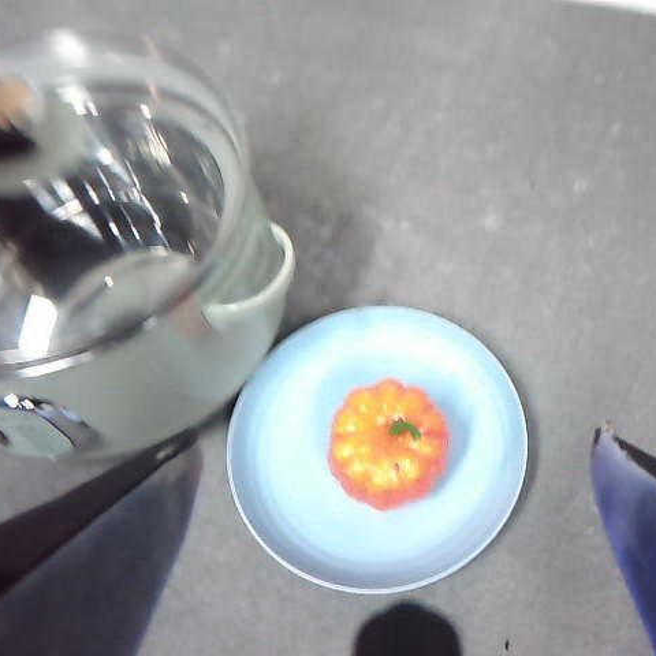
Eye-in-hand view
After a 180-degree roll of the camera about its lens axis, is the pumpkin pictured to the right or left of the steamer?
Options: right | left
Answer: left
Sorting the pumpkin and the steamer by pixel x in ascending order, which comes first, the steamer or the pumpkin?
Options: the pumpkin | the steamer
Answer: the steamer
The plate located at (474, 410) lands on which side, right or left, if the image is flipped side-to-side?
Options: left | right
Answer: left
